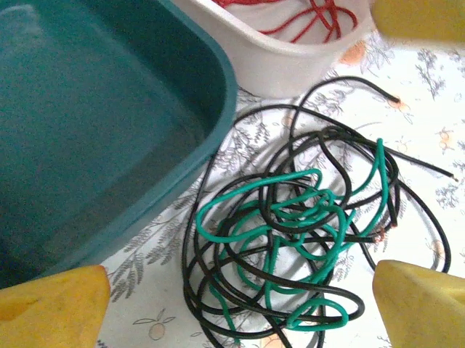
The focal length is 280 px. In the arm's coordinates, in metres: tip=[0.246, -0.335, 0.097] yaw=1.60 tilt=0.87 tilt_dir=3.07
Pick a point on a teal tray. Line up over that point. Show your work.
Teal tray: pixel (118, 90)
Going straight down, the gripper lands at: (227, 285)
Gap right in the image ≈ -0.077 m
Gap up in the image ≈ 0.130 m
Image right, in the arm's axes = (cos(yaw), sin(yaw)) = (cos(1.60), sin(1.60)) = (-0.029, 1.000)
Image up, in the arm's axes = (-sin(yaw), cos(yaw)) = (-1.000, -0.029)
Move = gap right · image right + gap up · image up = -0.077 · (-0.029, 1.000) + 0.130 · (-1.000, -0.029) = (-0.128, -0.081) m
New position = tip + move = (0.246, -0.335) + (-0.128, -0.081) = (0.118, -0.416) m
Distance to move = √((-0.128)² + (-0.081)²) = 0.151 m
Lined up to begin with (within 0.02 m)? 0.151 ≥ 0.02, so no
